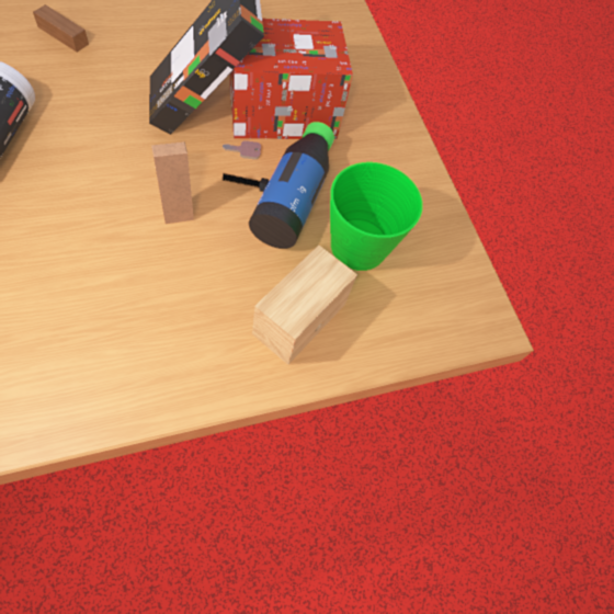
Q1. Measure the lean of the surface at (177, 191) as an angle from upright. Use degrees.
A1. 0

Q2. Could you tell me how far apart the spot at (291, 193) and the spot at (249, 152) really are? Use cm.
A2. 10.0

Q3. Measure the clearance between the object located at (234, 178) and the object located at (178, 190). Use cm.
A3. 4.3

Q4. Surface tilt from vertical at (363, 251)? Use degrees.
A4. 10

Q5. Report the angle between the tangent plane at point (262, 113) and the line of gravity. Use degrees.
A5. 0

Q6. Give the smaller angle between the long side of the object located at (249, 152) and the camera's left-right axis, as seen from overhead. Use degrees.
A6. 3

